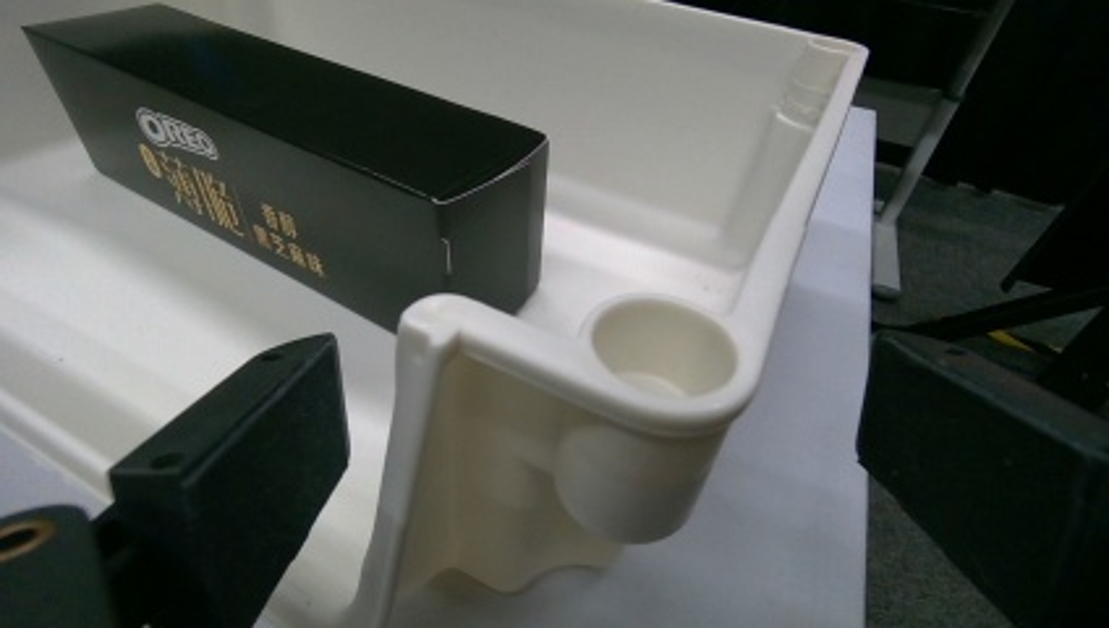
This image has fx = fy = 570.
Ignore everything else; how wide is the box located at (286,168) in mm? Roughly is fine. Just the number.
68

